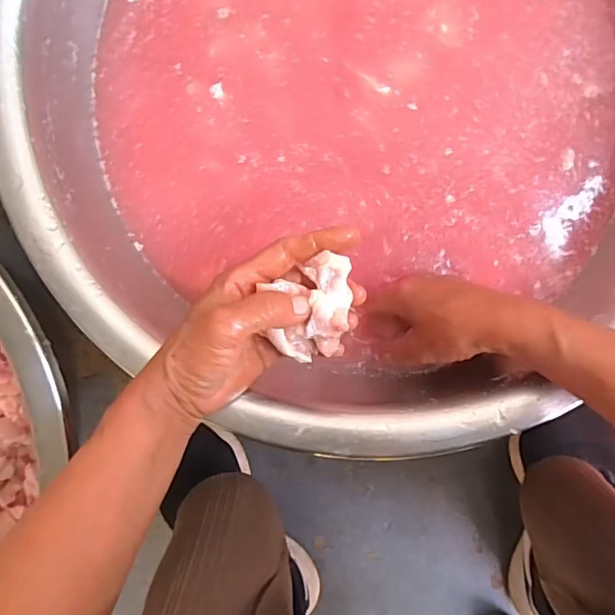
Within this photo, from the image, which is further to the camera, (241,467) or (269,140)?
(241,467)

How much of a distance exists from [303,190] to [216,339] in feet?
0.570

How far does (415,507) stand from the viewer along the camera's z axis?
1.660 feet

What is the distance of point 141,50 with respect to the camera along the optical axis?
0.388 metres

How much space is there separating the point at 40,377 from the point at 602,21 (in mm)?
488

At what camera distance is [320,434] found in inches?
13.26

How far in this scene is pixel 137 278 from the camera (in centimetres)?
38.2

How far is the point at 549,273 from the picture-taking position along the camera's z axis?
0.389 m

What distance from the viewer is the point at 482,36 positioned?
14.90 inches

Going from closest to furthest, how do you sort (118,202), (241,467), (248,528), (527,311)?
(527,311)
(248,528)
(118,202)
(241,467)

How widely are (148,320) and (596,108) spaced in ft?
1.250

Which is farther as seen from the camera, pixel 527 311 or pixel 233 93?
pixel 233 93

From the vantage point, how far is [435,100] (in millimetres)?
384

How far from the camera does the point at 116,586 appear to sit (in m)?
0.282

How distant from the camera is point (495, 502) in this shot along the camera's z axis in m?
0.509

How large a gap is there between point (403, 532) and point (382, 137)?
1.296 feet

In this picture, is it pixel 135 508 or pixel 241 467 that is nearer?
pixel 135 508

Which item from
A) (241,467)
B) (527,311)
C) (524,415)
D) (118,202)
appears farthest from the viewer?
(241,467)

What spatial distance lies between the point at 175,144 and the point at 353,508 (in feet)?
1.305

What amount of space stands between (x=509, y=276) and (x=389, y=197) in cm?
11.6

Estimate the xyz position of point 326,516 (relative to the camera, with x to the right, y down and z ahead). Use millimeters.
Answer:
(20, 222, 515)

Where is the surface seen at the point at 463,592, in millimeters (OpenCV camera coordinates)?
(166, 302, 515)

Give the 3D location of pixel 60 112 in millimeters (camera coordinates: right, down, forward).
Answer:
(-182, -144, 359)
